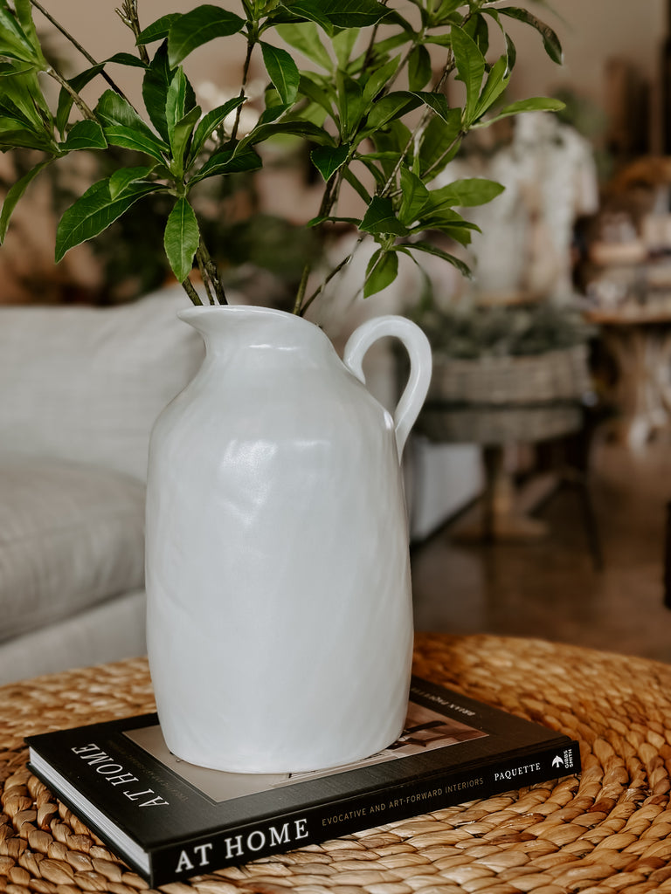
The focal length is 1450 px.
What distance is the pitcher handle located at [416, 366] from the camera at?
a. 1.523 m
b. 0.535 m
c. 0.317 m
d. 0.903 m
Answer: d
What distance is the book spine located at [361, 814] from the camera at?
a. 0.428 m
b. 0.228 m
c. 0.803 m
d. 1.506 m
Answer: c
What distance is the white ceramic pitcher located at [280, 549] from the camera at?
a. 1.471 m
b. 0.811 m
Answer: b
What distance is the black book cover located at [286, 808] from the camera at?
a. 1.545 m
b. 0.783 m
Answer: b
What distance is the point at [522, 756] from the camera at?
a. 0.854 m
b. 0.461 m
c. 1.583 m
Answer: a
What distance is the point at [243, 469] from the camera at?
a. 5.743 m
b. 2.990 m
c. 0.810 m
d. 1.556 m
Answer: c
